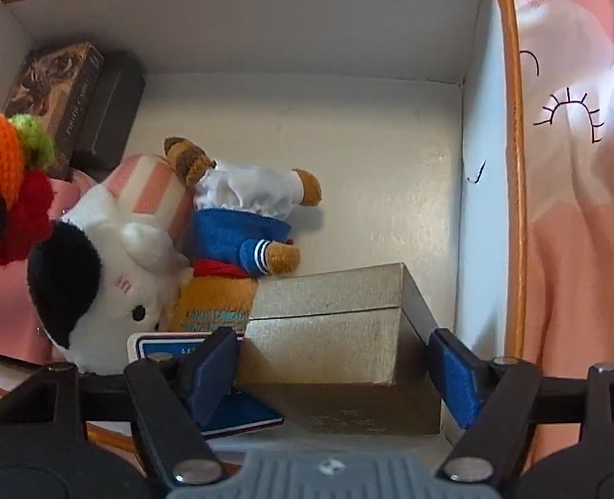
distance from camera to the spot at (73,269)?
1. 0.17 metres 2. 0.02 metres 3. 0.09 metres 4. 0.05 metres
1.
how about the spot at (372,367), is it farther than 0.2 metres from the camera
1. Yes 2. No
2.
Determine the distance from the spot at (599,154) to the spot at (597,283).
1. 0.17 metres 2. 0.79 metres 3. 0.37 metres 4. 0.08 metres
4.
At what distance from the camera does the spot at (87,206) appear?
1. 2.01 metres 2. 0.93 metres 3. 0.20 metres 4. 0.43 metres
3.
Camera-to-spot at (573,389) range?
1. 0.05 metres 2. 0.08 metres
2.
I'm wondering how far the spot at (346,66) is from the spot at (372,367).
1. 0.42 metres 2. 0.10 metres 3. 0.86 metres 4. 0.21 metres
4.
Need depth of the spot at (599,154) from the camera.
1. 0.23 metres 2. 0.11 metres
1.
